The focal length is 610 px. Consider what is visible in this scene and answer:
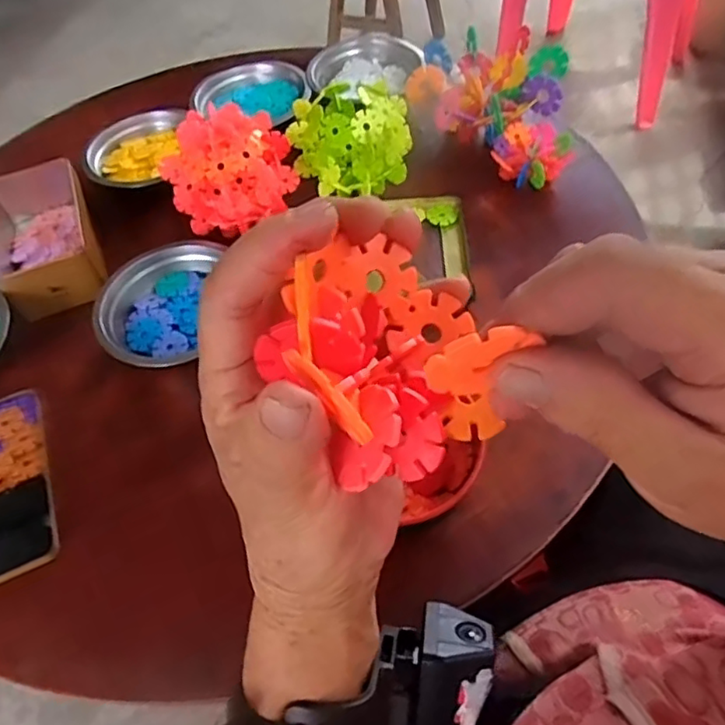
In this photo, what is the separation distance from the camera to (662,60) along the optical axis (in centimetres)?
134.7

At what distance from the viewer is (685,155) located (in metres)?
1.340

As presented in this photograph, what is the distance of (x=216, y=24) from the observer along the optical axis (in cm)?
189.0

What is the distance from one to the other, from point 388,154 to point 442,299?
42.0cm

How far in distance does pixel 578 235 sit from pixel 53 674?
0.576m

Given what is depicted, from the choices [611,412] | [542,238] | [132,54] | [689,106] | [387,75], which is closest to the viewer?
[611,412]

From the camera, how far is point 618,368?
156 mm

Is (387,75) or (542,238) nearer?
(542,238)

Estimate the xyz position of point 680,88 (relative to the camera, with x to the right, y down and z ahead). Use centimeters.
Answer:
(74.3, -64.1, 143.1)

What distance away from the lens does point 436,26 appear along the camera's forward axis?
168.4 cm

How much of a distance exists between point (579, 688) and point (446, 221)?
45.0 cm

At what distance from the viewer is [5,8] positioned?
2.004m

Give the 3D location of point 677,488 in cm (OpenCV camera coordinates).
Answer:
(8.1, 3.3, 15.8)

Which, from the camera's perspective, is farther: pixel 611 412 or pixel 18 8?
pixel 18 8

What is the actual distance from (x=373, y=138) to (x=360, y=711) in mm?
486

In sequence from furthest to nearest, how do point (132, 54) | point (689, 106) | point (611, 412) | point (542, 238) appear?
point (132, 54)
point (689, 106)
point (542, 238)
point (611, 412)

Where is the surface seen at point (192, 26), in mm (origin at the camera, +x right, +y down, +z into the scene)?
(-524, -1036, 1889)

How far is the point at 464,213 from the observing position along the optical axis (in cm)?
61.9

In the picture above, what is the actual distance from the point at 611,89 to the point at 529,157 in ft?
3.720

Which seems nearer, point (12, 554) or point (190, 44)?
point (12, 554)

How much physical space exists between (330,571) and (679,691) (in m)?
0.158

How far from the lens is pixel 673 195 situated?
4.162ft

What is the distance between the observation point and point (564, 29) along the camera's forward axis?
1.632m
